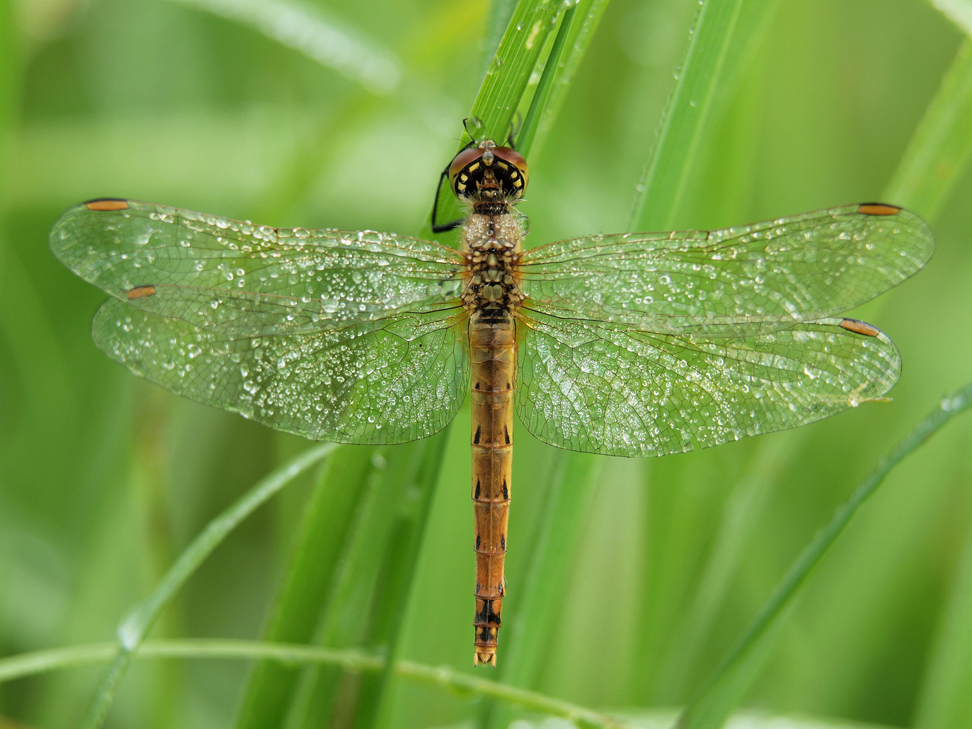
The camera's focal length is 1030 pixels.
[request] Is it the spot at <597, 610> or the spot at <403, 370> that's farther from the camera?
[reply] the spot at <597, 610>
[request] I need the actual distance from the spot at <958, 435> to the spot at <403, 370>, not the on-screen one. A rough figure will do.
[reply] 5cm
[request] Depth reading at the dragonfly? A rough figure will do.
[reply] 8cm
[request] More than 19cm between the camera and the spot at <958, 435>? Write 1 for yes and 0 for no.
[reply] 0
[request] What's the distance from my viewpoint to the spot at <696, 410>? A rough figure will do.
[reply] 7cm
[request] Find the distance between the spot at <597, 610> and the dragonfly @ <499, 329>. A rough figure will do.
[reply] 4cm
